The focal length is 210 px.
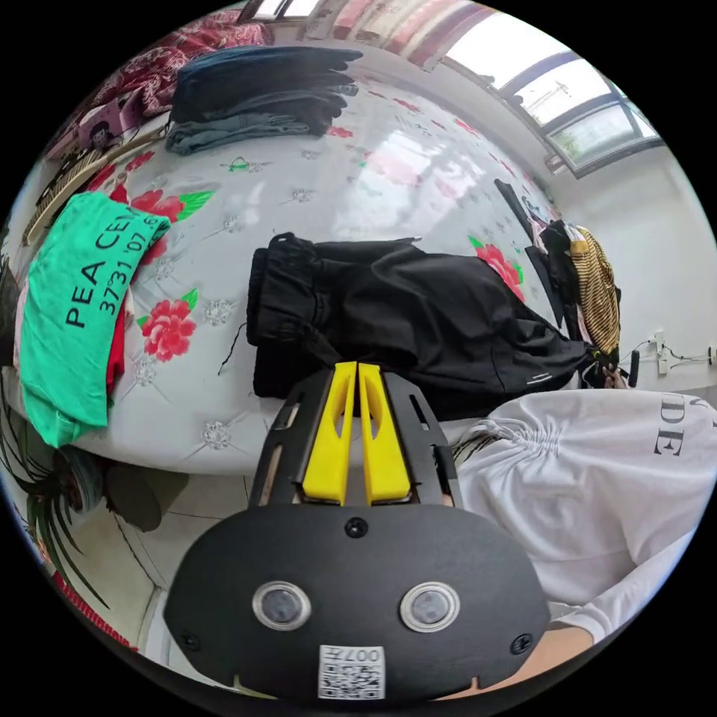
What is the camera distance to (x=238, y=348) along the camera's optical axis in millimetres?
234

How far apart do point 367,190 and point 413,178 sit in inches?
7.10

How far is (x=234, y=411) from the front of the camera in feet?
0.72

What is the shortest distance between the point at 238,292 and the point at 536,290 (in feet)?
2.74

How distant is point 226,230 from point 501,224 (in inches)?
31.04

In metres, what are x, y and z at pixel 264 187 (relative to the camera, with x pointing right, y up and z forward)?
(-0.165, 0.302, 0.263)

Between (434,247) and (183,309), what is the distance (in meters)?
0.45

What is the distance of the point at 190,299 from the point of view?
0.709 ft

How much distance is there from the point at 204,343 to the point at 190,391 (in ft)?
0.20

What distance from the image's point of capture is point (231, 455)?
214 millimetres

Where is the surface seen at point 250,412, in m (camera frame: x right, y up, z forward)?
(-0.131, -0.059, 0.227)

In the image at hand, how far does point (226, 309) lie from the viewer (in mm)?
234

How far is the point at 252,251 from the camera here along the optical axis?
0.25 meters

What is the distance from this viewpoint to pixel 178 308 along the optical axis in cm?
20.9

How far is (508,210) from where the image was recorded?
0.58 m

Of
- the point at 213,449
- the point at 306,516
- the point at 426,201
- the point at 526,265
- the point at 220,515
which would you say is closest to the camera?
the point at 306,516

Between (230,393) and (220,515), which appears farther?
(220,515)

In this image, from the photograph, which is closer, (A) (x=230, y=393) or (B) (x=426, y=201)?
(A) (x=230, y=393)

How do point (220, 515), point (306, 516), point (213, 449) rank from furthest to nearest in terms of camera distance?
point (220, 515), point (213, 449), point (306, 516)

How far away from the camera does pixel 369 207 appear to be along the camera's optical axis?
33.2cm

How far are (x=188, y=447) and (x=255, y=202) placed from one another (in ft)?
1.22

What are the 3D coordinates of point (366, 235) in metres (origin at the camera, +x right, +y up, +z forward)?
(0.011, 0.218, 0.320)
